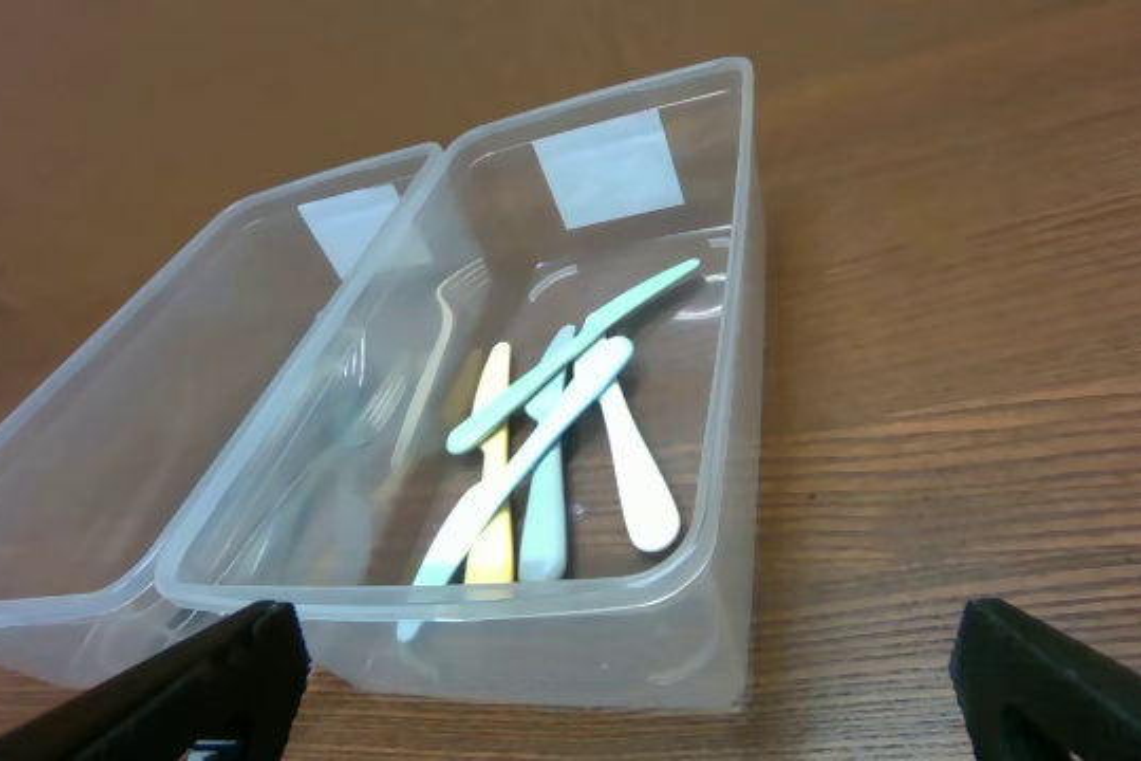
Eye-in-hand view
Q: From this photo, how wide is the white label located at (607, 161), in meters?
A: 0.08m
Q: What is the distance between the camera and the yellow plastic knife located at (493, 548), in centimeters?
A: 30cm
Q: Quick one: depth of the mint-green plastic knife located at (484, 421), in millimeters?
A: 357mm
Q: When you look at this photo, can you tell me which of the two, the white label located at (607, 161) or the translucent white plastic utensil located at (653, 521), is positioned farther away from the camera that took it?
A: The white label
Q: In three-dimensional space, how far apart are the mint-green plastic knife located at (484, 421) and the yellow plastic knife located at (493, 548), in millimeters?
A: 81mm
